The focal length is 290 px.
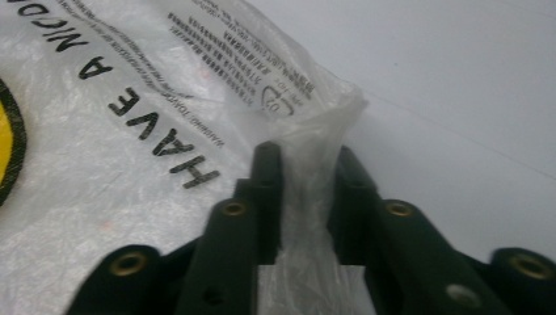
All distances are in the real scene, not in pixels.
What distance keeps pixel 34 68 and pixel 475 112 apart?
202mm

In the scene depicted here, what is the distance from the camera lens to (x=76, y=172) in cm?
9.9

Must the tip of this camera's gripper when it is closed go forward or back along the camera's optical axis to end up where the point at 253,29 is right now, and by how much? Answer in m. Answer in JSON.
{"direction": "forward", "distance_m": 0.025}

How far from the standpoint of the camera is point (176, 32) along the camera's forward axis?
0.149 meters

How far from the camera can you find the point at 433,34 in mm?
157

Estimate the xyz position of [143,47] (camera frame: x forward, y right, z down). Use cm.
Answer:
(14.3, -6.7, -5.5)

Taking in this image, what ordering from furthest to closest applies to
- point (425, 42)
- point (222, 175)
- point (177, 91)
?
point (425, 42)
point (177, 91)
point (222, 175)

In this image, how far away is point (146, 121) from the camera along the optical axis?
0.370ft

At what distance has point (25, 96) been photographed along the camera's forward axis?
11.6 centimetres

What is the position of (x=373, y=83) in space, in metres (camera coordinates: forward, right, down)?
(0.146, 0.049, -0.038)

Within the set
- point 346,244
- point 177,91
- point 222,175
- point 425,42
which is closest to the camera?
point 346,244

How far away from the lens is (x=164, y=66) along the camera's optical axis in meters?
0.136

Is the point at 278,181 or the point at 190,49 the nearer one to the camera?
the point at 278,181

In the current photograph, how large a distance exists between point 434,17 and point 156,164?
0.167m

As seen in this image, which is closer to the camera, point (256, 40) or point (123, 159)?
point (123, 159)

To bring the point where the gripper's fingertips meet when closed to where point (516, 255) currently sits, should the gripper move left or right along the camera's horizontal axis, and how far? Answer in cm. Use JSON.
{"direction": "right", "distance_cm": 4.1}

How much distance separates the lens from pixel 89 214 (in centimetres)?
9.3

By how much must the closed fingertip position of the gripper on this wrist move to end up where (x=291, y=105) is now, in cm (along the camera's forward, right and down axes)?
(0.3, -0.3, -2.7)

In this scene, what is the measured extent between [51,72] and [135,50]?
3.6cm

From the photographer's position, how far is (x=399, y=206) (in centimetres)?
7.3

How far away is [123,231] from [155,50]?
94 millimetres

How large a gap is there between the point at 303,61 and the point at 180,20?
0.247ft

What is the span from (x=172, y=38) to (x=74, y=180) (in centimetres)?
8.7

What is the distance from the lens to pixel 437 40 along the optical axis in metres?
0.155

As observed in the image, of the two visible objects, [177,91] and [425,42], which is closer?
[177,91]

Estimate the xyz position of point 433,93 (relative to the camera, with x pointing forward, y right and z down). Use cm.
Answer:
(14.1, 7.7, -3.1)

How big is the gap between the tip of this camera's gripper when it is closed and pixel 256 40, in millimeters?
68
